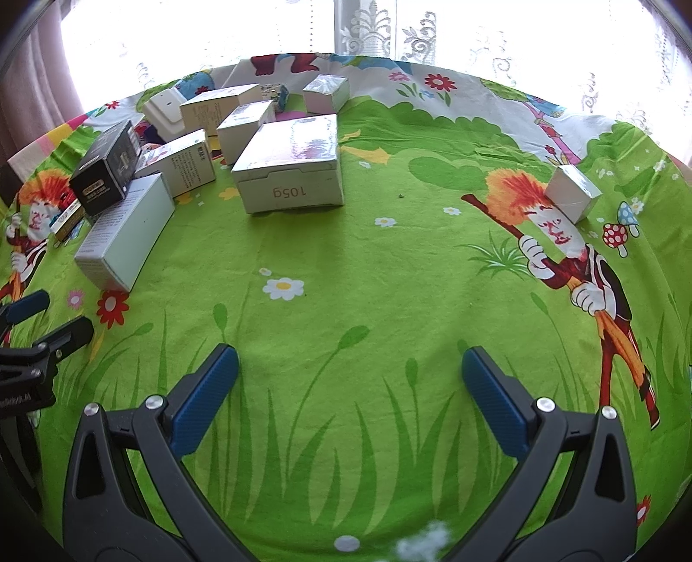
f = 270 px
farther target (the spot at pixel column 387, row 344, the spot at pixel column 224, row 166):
the spot at pixel column 224, row 166
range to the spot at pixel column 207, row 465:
7.8 cm
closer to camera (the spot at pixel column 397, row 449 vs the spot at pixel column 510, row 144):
the spot at pixel column 397, row 449
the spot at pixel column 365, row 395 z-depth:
10.2 cm
